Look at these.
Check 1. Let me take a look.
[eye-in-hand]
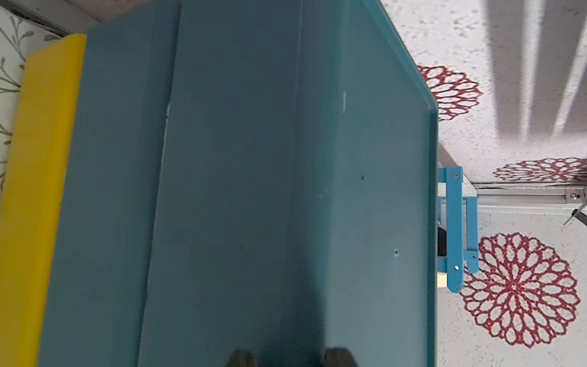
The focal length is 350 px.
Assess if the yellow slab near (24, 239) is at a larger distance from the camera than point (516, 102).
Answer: No
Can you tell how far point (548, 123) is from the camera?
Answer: About 422 millimeters
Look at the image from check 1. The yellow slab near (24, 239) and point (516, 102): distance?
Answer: About 449 millimeters
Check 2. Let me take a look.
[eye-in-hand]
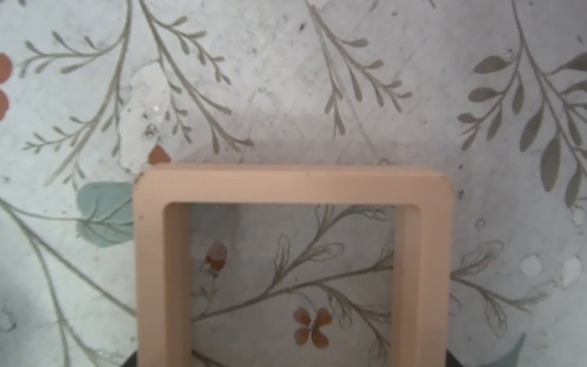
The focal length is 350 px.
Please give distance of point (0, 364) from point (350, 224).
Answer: About 103 millimeters
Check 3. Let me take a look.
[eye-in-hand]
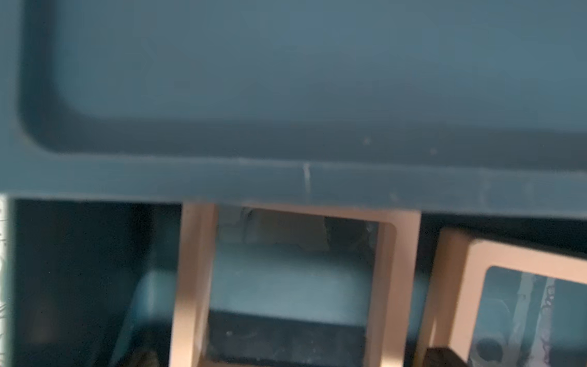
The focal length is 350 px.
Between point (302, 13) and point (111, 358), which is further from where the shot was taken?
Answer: Point (111, 358)
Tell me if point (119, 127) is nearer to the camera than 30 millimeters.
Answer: No
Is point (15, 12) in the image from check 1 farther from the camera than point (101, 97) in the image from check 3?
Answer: Yes
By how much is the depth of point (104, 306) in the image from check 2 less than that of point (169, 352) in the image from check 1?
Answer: 21 millimeters
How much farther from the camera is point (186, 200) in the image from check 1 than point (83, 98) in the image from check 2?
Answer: 31 millimeters
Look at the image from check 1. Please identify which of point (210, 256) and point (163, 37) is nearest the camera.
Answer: Point (210, 256)
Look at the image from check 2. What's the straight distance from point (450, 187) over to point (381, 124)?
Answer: About 28 millimeters
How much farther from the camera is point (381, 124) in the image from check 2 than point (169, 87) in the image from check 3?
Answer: 37 millimeters
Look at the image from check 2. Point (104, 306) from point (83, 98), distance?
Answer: About 53 millimeters
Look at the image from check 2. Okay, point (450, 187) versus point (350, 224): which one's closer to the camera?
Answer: Point (450, 187)
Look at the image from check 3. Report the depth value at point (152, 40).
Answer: About 56 millimeters
